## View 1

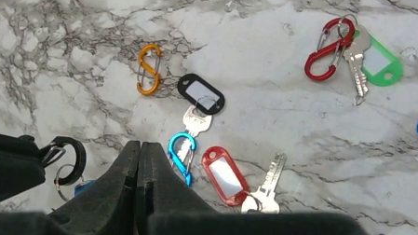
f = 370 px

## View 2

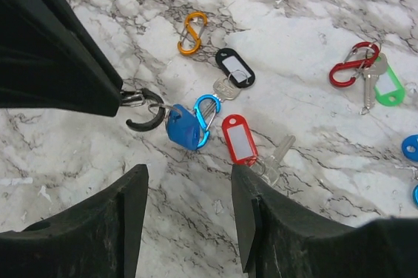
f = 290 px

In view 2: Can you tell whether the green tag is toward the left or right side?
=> Right.
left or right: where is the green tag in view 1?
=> Right.
